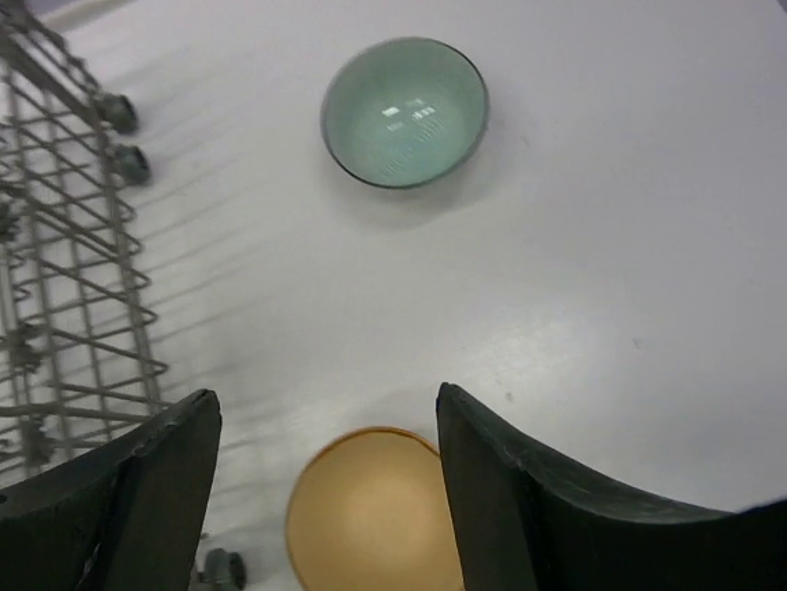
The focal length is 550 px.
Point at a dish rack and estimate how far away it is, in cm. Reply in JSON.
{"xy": [29, 364], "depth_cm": 41.7}
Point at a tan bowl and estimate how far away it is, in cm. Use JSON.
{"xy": [369, 537], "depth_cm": 35.4}
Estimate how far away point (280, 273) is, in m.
0.417
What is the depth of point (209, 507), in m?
0.389
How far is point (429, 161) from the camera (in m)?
0.390
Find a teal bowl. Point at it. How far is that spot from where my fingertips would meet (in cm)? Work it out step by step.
Where the fingertips would meet: pixel (328, 401), depth ≈ 14.9 cm
Teal bowl: pixel (407, 104), depth ≈ 39.2 cm
Forward = object depth - fingertip depth = 39.2 - 14.9 = 24.3 cm
Right of the fingertips ≈ 4.8 cm
Down from the fingertips ≈ -18.2 cm
Straight-line distance = √(forward² + right² + down²) = √(24.3² + 4.8² + (-18.2)²) = 30.7 cm
